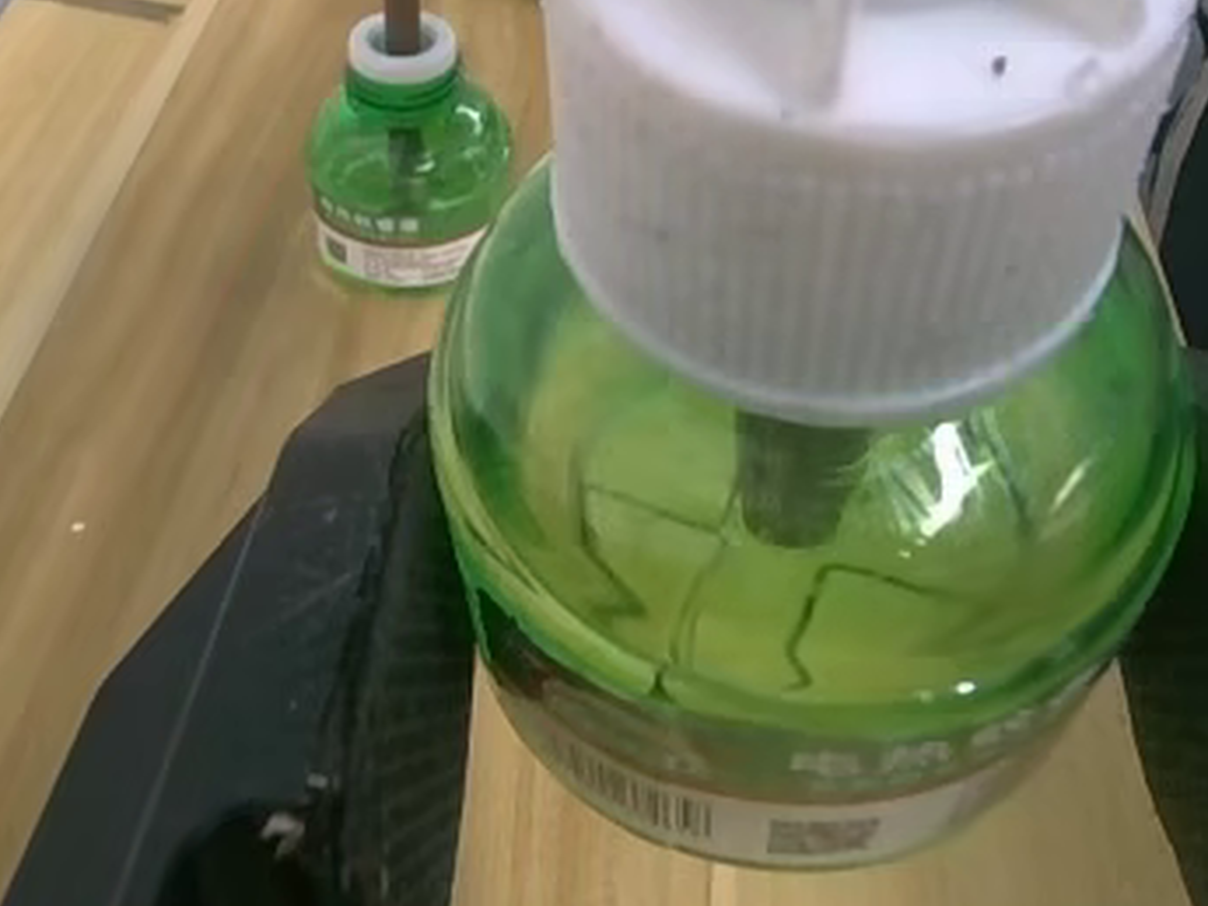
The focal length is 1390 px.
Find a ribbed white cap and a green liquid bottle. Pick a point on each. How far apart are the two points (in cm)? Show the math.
Ribbed white cap: pixel (866, 110), depth ≈ 5.4 cm
Green liquid bottle: pixel (873, 669), depth ≈ 6.8 cm
Difference across the image ≈ 2.6 cm
Depth difference = 6.8 - 5.4 = 1.4 cm
Total distance = sqrt(difference across the image^2 + depth difference^2) = sqrt(2.6^2 + 1.4^2) = 3.0 cm
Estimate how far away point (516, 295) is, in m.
0.071
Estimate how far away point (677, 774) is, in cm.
7.2
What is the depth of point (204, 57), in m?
0.344
